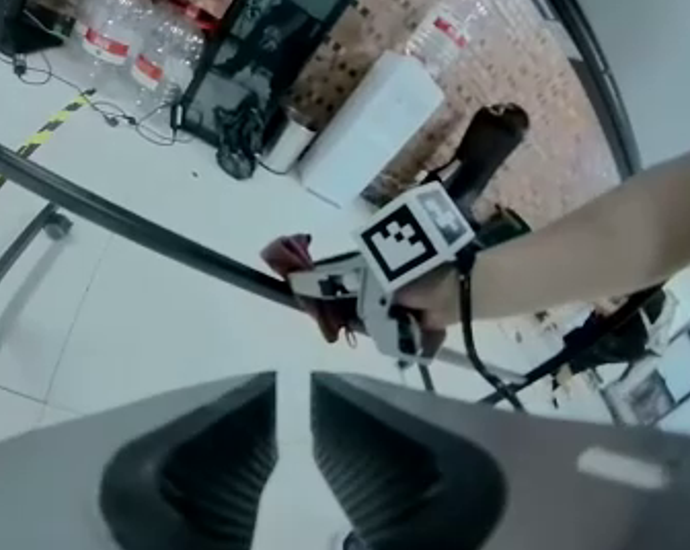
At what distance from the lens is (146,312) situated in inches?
23.96

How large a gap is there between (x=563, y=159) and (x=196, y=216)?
2899 millimetres

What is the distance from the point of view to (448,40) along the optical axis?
1.20 metres

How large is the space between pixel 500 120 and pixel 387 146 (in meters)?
0.68

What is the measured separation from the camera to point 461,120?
189.9cm

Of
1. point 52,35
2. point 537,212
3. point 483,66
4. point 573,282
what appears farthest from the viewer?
point 537,212

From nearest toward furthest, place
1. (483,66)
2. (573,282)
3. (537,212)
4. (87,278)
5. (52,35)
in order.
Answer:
(573,282) < (87,278) < (52,35) < (483,66) < (537,212)

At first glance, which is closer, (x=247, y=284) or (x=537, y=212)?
(x=247, y=284)

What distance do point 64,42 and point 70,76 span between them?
0.39 meters

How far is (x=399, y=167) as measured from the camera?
203.2 cm

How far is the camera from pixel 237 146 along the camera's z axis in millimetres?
1147

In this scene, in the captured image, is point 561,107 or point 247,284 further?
point 561,107

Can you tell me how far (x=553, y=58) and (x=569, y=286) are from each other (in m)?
2.43

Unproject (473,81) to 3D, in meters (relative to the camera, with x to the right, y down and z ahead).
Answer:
(0.853, -1.178, 1.713)

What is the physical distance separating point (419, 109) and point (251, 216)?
0.97m

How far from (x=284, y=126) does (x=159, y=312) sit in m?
1.09

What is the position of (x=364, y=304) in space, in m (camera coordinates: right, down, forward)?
(0.019, 0.029, 0.311)

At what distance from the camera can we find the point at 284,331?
0.90 metres

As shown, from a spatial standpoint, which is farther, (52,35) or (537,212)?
(537,212)

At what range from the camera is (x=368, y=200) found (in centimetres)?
214.9

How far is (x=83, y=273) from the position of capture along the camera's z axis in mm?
536

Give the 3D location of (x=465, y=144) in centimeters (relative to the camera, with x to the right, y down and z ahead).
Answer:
(72.9, -74.4, 172.9)

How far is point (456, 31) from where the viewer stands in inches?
46.30
